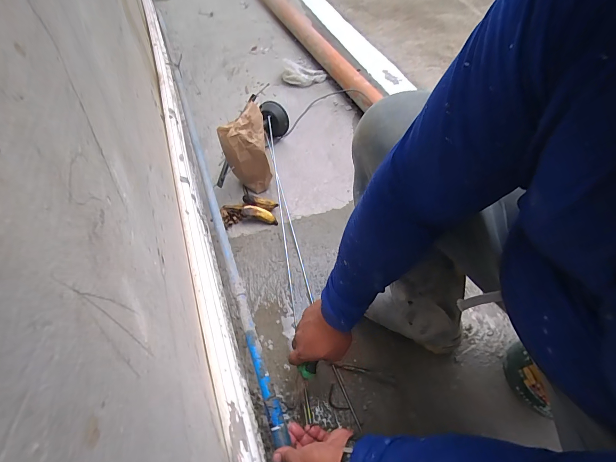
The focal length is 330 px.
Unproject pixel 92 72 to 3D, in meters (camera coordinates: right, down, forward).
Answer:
(-0.159, -0.117, 0.241)

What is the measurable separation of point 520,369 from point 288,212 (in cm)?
64.6

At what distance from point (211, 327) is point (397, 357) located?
42.9 centimetres

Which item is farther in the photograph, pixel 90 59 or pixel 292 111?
pixel 292 111

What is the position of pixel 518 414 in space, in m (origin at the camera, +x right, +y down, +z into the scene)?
(0.413, 0.361, 0.641)

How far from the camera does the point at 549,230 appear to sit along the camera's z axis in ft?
0.758

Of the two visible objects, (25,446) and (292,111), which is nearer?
(25,446)

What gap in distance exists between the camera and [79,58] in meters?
0.217

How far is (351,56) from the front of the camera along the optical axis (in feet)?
4.871

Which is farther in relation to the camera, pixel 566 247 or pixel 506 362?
pixel 506 362

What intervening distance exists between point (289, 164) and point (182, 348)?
818 mm

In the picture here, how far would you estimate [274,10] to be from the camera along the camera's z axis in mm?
1623

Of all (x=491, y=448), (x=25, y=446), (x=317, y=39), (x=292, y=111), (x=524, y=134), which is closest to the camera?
(x=25, y=446)

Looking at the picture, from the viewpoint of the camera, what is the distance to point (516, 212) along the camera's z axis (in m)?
0.265

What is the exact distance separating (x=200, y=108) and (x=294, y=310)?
83.1 cm

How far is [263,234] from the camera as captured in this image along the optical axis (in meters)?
0.886

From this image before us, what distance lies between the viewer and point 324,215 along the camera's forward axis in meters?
0.943

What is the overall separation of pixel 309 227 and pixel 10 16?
80.0 cm

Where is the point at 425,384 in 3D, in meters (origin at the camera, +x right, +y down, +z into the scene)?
(0.245, 0.319, 0.679)

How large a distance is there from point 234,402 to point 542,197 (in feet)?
1.287

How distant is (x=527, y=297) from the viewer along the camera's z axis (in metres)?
0.319

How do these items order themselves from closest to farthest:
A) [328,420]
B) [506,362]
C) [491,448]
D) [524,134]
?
[524,134], [491,448], [328,420], [506,362]

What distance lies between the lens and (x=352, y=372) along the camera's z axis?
2.227ft
